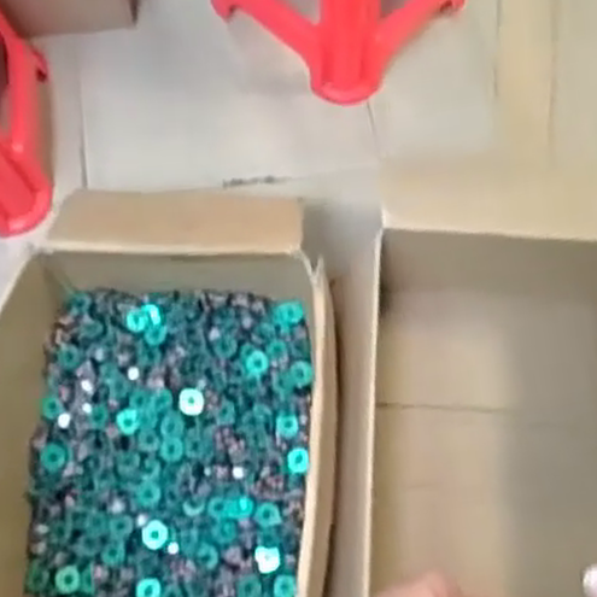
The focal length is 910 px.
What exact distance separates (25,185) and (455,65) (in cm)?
77.2

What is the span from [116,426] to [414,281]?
18.19 inches

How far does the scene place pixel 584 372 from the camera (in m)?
1.351

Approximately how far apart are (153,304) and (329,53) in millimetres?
511

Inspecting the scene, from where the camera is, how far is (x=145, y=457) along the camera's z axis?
127.1 centimetres

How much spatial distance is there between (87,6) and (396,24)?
0.527 meters

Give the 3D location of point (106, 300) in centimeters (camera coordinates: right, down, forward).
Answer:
(-27.7, 0.2, 133.7)

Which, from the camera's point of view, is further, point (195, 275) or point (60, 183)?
point (60, 183)

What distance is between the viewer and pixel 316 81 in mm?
1584

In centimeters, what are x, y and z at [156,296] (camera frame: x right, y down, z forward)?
(-20.7, -0.5, 134.0)

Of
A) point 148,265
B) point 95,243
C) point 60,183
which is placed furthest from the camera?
point 60,183

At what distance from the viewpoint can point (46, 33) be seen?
5.087 feet

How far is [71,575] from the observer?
4.160ft

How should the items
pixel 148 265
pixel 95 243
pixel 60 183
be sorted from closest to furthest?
1. pixel 95 243
2. pixel 148 265
3. pixel 60 183

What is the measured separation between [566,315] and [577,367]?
8.4 cm

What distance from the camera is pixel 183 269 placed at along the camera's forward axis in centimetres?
134.7

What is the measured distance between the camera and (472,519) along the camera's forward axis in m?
1.330

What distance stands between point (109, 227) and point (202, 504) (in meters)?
0.400

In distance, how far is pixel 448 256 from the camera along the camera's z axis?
1286mm

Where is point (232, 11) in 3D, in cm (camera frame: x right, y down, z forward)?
(-11.9, -51.4, 160.9)

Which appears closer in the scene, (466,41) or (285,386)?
(285,386)

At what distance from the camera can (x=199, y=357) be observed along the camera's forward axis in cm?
130.6
